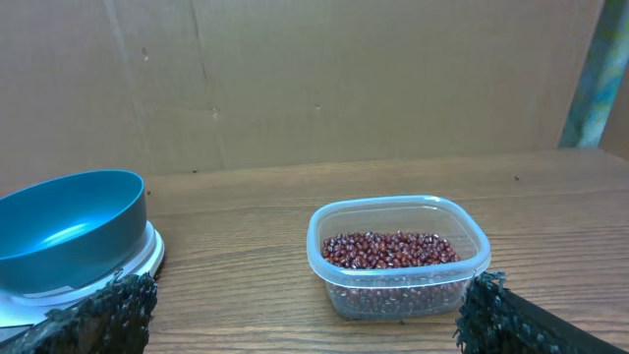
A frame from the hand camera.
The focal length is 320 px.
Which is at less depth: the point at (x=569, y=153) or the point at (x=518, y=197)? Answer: the point at (x=518, y=197)
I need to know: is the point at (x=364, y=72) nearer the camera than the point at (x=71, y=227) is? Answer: no
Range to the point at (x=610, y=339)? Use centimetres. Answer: 26.3 cm
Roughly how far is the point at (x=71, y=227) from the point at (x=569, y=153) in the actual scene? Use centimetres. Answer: 80.9 cm
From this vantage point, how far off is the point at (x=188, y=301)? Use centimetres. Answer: 33.3 cm
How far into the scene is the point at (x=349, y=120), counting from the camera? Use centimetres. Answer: 59.6 cm
